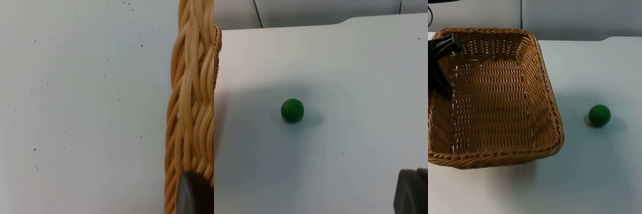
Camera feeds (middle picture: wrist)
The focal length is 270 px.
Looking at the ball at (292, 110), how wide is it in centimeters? about 4.3cm
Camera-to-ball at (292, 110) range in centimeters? about 50.0cm
